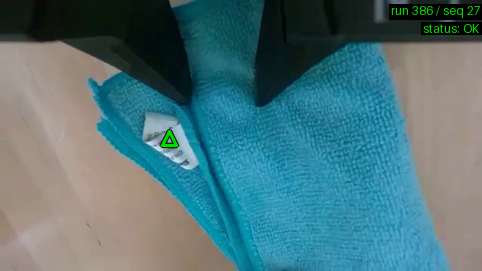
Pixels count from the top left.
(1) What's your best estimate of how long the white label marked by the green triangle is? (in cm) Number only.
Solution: 2.7
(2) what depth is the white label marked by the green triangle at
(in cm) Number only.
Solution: 11.1
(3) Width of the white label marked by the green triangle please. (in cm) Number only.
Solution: 1.6
